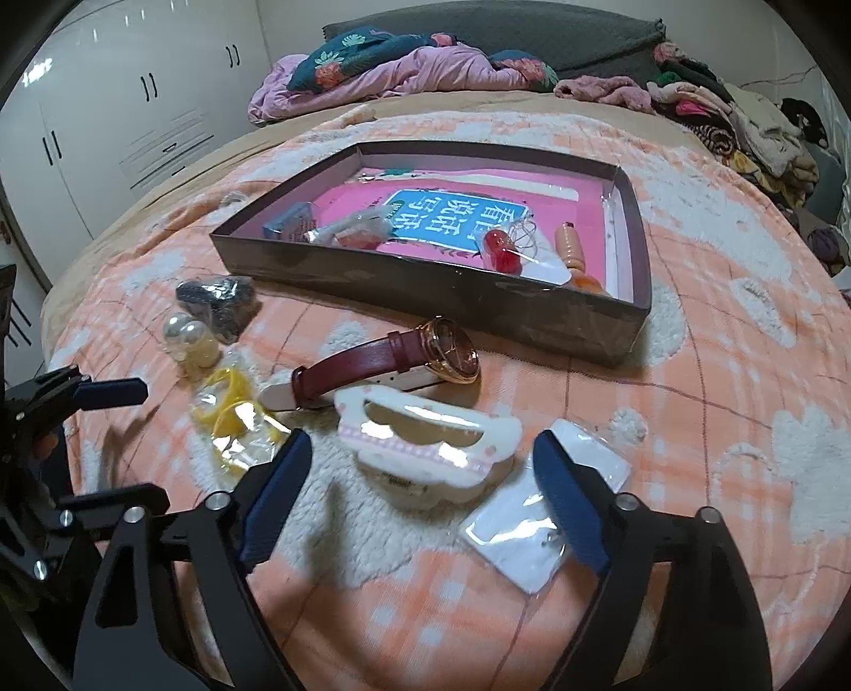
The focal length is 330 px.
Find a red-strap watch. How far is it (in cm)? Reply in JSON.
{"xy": [435, 351], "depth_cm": 13.4}
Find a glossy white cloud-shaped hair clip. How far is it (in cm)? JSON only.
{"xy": [426, 452], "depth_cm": 11.2}
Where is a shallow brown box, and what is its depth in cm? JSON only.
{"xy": [542, 315], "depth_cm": 13.9}
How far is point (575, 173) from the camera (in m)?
0.264
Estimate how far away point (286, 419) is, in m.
0.147
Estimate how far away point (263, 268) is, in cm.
21.0
